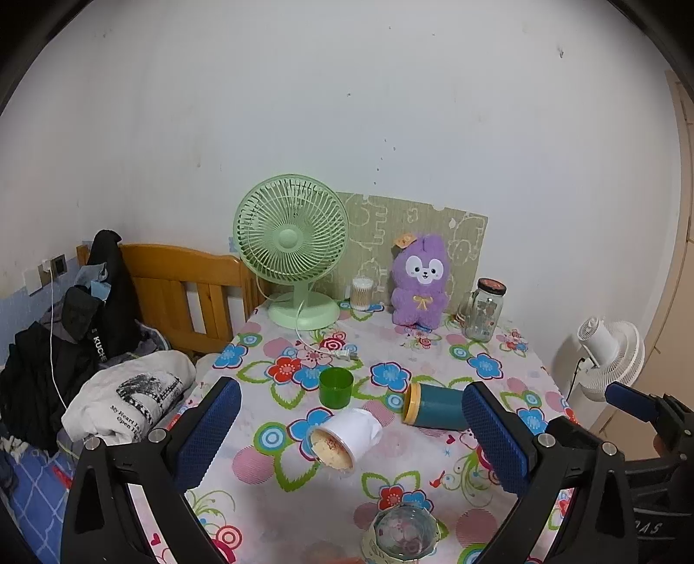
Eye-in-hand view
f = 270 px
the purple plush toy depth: 0.594 m
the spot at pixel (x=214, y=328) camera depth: 0.774 m
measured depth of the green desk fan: 0.465 m
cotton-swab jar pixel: (x=362, y=294)
